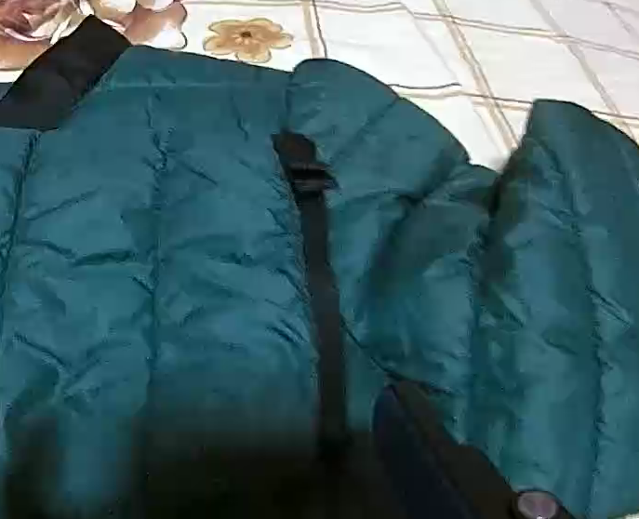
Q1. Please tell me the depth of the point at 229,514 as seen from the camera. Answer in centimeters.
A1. approx. 13.9 cm

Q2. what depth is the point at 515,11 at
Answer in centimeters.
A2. approx. 41.6 cm

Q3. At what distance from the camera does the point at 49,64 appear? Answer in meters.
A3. approx. 0.226 m

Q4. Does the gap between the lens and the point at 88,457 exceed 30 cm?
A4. no

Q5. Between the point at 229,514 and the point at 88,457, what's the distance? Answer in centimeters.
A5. approx. 4.1 cm

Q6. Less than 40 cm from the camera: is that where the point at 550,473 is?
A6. yes

